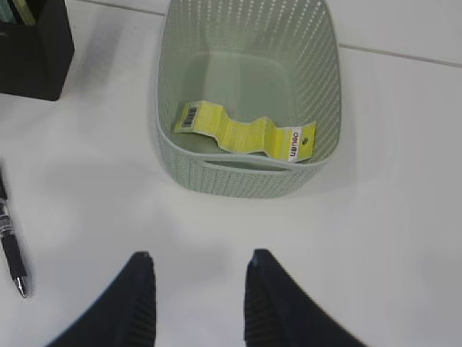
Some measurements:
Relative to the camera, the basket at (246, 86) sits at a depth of 48.5 centimetres.
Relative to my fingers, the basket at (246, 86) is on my right.
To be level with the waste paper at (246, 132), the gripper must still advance 32.2 centimetres.
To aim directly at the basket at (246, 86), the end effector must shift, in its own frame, down.
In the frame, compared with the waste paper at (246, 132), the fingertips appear lower.
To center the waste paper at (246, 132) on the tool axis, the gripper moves 5.3 centimetres to the right and 7.9 centimetres down.
